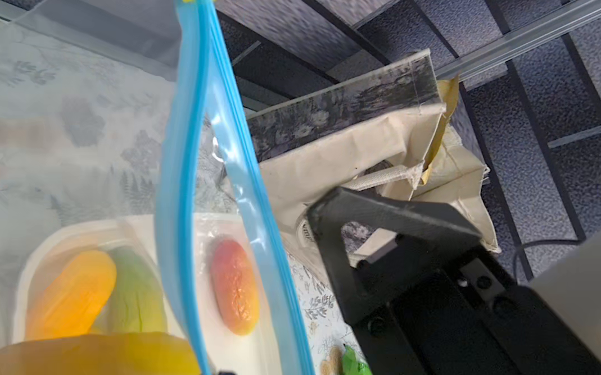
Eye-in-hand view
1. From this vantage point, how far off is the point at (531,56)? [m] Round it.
0.81 meters
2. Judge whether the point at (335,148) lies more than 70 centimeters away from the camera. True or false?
false
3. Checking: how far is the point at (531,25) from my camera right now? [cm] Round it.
79 centimeters
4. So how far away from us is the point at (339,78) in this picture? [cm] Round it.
80 centimeters
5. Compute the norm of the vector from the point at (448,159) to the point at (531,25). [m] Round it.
0.30 meters
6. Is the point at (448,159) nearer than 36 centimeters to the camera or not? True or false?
false
